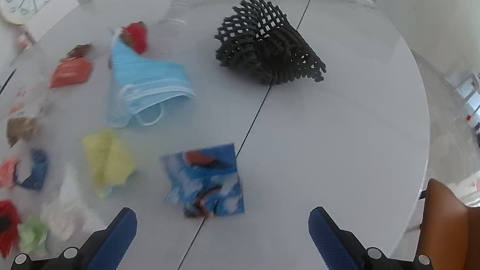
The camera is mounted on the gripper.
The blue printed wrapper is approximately 1.9 in in width.
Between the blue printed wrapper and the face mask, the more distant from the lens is the face mask.
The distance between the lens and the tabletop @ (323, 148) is 7.1 in.
